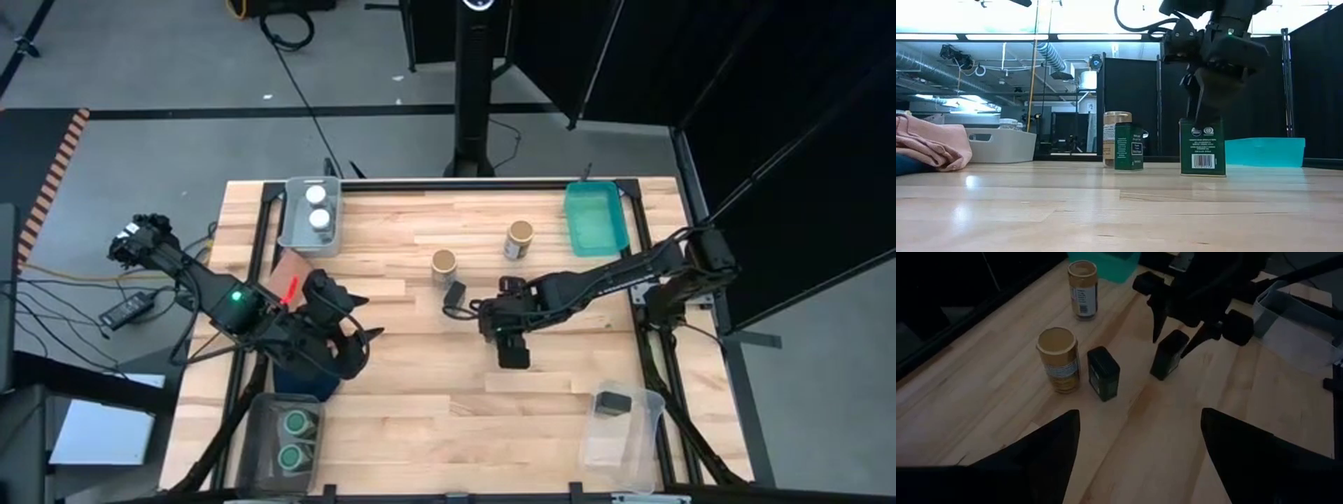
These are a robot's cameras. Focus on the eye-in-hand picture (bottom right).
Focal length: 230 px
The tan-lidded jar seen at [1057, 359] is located 244 millimeters from the end effector's fingertips.
